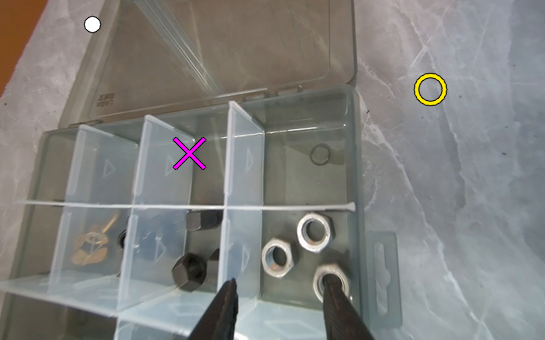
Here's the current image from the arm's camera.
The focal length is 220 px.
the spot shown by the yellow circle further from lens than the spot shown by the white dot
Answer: Nope
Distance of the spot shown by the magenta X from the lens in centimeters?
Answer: 21.0 centimeters
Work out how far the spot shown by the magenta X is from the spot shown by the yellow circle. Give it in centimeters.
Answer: 20.0 centimeters
